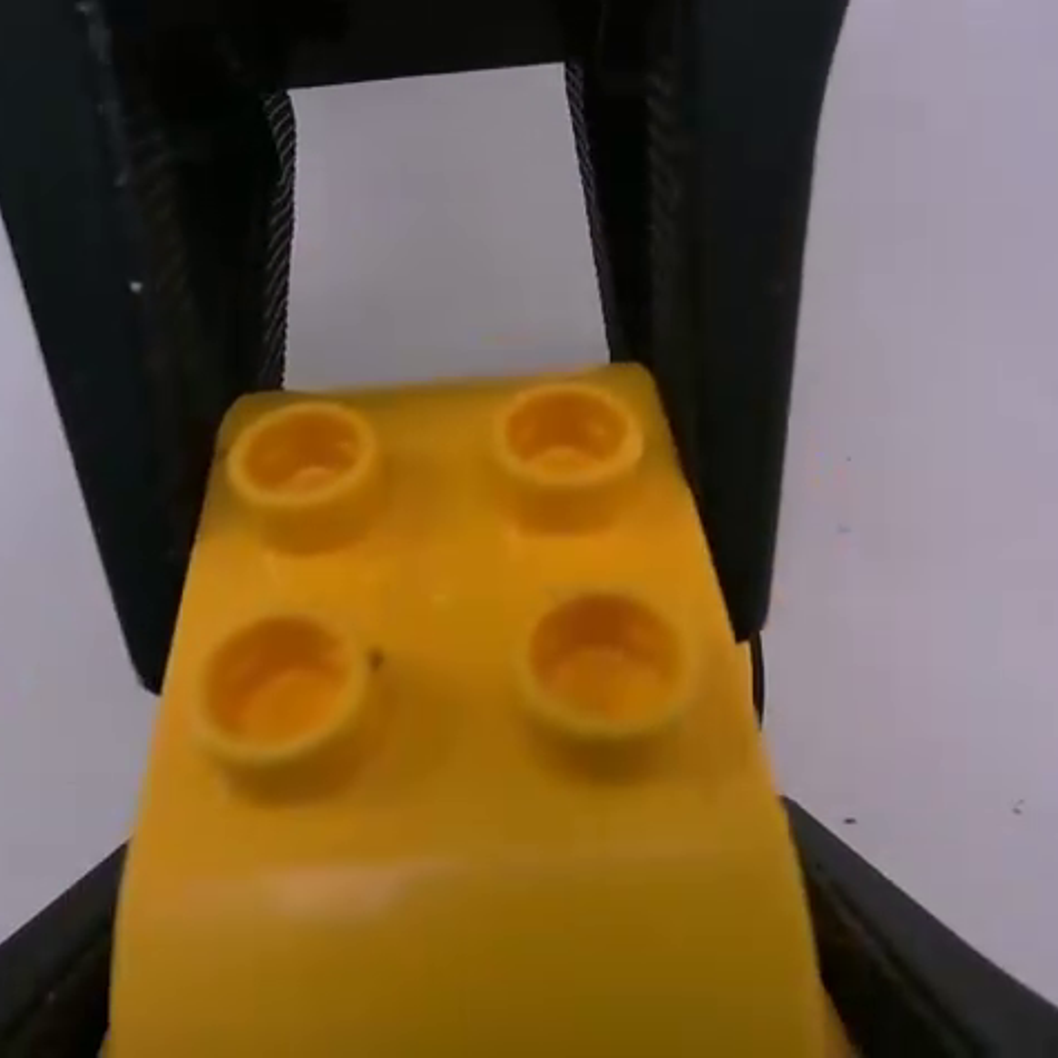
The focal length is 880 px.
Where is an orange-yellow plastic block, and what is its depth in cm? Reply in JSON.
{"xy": [459, 811], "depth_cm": 4.8}
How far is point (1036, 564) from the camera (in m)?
0.134
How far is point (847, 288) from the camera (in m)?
0.177
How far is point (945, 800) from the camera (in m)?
0.110
